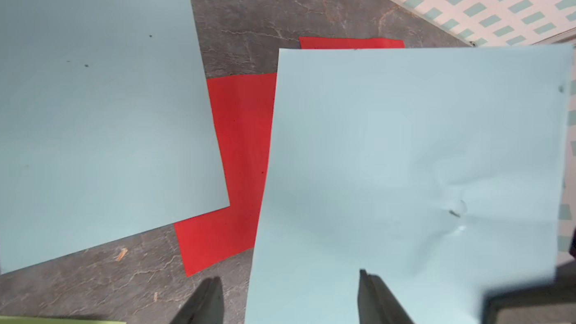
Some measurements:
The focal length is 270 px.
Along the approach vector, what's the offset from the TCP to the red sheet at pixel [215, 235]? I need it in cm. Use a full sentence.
The red sheet at pixel [215, 235] lies ahead of the gripper tips, along the gripper axis, by 11.2cm.
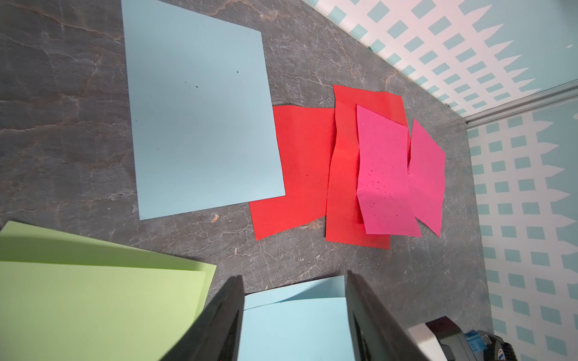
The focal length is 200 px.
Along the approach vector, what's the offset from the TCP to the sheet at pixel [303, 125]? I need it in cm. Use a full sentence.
The sheet at pixel [303, 125] lies ahead of the gripper tips, along the gripper axis, by 22.4cm.
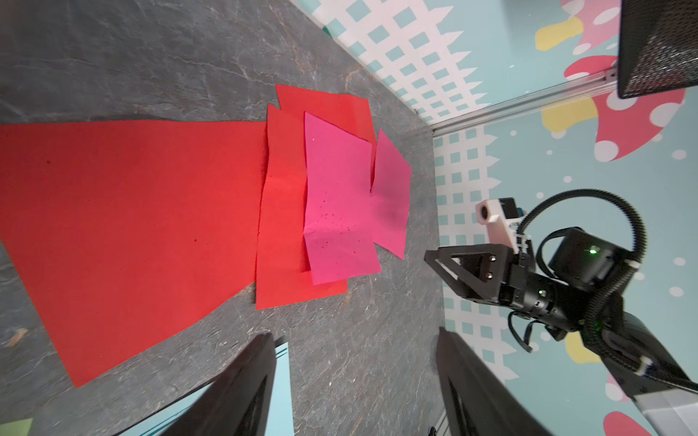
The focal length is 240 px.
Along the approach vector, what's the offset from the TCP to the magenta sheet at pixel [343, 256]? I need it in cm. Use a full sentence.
The magenta sheet at pixel [343, 256] lies ahead of the gripper tips, along the gripper axis, by 21.4cm.
